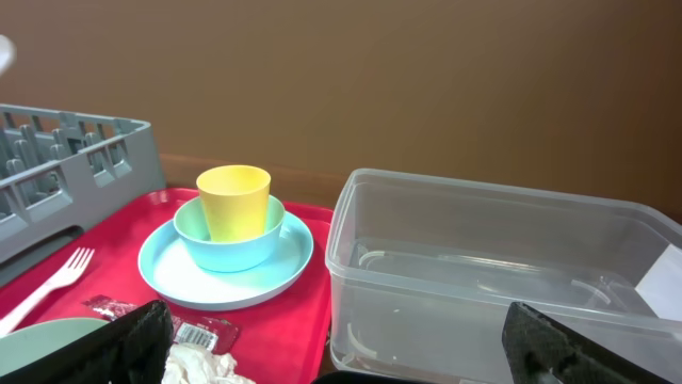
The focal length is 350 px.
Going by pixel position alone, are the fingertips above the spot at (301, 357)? Yes.
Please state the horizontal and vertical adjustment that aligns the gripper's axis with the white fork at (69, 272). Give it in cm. Shift 27.3cm to the left and 14.8cm down.
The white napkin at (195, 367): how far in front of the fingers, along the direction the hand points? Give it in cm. Still 8.8cm.
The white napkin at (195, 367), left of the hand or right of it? Left, I think.
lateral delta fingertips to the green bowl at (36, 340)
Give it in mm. Close to 209mm to the left.
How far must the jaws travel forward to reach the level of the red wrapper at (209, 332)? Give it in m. Looks like 0.143m.
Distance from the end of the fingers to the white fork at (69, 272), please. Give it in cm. My estimate: 37.3cm.
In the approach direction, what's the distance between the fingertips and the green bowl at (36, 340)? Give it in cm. The green bowl at (36, 340) is 10.0cm ahead.
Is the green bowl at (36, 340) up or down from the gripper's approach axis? You'd move down.
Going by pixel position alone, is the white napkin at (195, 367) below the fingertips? Yes.
